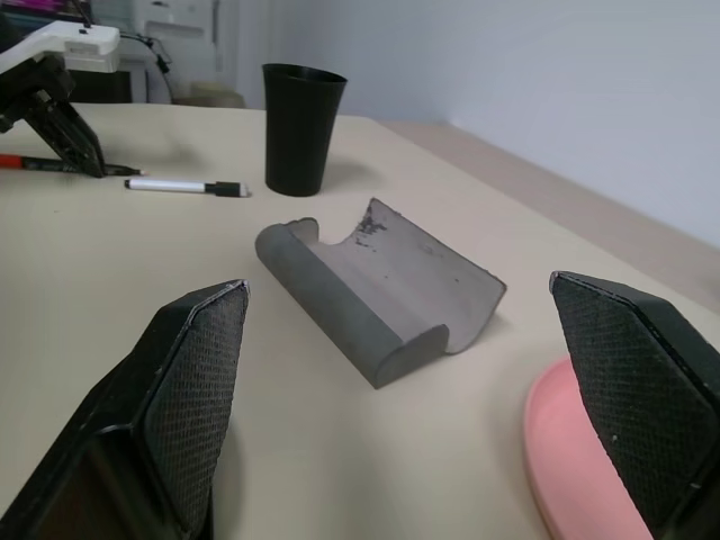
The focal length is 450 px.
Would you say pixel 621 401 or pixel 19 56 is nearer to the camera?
pixel 621 401

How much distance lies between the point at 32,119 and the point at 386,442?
37.4 centimetres

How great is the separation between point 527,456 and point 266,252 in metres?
0.21

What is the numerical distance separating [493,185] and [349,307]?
0.42 metres

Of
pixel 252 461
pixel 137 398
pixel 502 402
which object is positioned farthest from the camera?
pixel 502 402

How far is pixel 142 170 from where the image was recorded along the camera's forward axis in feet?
1.45

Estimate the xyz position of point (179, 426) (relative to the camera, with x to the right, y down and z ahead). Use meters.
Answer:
(-0.026, 0.023, 0.064)

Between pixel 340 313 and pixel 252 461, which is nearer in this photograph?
pixel 252 461

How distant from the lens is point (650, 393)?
2.65 inches

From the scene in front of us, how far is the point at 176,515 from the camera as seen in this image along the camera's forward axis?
63 millimetres

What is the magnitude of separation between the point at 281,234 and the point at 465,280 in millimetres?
135

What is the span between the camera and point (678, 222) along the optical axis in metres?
0.59

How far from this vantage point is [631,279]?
0.42 metres

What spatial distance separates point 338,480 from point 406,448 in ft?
0.13

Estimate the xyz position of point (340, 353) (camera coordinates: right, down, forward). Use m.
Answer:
(-0.010, 0.050, 0.262)

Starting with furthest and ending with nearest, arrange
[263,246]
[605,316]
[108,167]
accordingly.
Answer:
[108,167], [263,246], [605,316]

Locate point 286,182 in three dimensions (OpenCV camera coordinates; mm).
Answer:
(-71, -86, 447)

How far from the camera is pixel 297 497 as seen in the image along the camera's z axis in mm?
181

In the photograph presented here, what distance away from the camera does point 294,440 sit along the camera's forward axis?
20.5 centimetres

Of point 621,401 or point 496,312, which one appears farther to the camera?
point 496,312

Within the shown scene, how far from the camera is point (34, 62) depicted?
331mm

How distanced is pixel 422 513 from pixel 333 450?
46mm

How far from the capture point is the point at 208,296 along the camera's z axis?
0.08m
